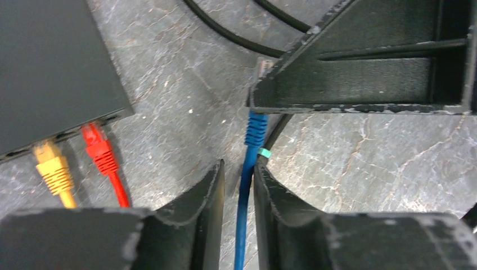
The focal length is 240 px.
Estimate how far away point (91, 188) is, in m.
0.170
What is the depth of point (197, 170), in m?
0.183
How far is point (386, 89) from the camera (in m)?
0.099
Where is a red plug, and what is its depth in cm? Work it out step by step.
Position in the image: (98, 144)
Edge pixels: (85, 124), (128, 198)
Span in pixels = sqrt((128 - 85)**2 + (198 - 124)**2) = 86 px
Actual span ~ 5.8 cm
Depth = focal length * actual span / span in pixels = 240 * 5.8 / 86 = 16.2 cm
